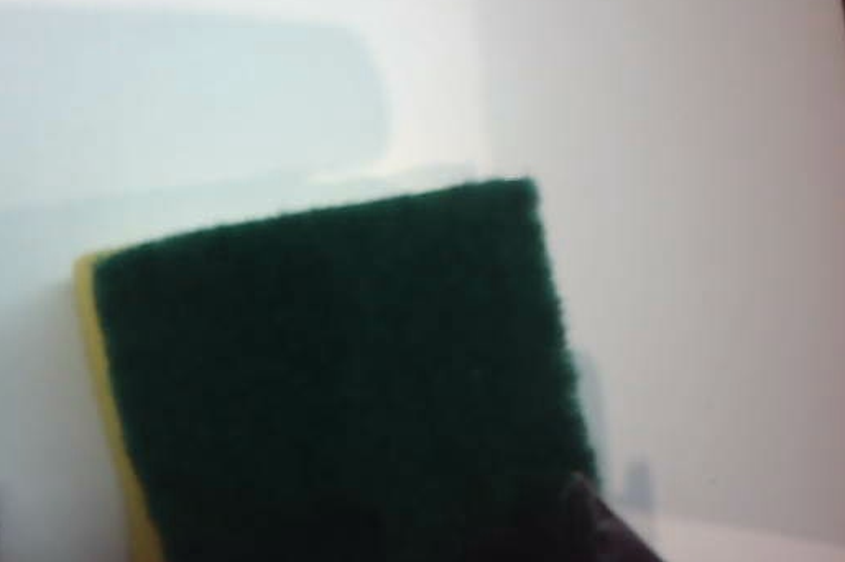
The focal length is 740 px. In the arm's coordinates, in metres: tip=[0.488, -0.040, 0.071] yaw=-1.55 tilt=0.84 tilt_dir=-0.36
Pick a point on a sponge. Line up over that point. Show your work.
Sponge: at (334, 393)
Spot straight below the gripper: (274, 512)
Gap right in the image ≈ 0.007 m
Gap up in the image ≈ 0.015 m
Image right, in the arm's axes = (cos(yaw), sin(yaw)) = (cos(-1.55), sin(-1.55)) = (0.021, -1.000)
Image up, in the arm's axes = (-sin(yaw), cos(yaw)) = (1.000, 0.021)
Move = gap right · image right + gap up · image up = 0.007 · (0.021, -1.000) + 0.015 · (1.000, 0.021) = (0.015, -0.007) m
New position = tip + move = (0.488, -0.040) + (0.015, -0.007) = (0.503, -0.047) m
Distance to move = √(0.015² + (-0.007)²) = 0.017 m
Lined up already (within 0.02 m)? 0.017 < 0.02, so yes
